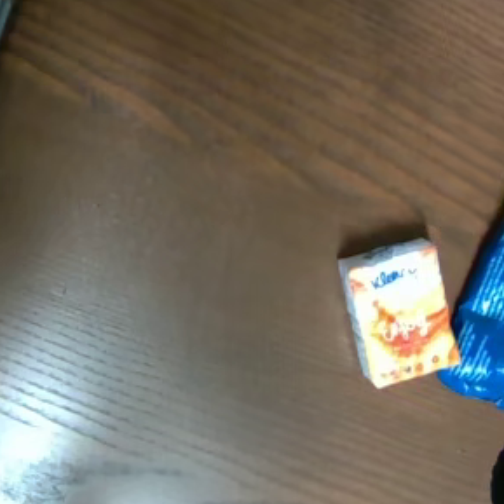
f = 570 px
Query: will need to grip the small orange box, how wide is it
Result: around 5.4 centimetres
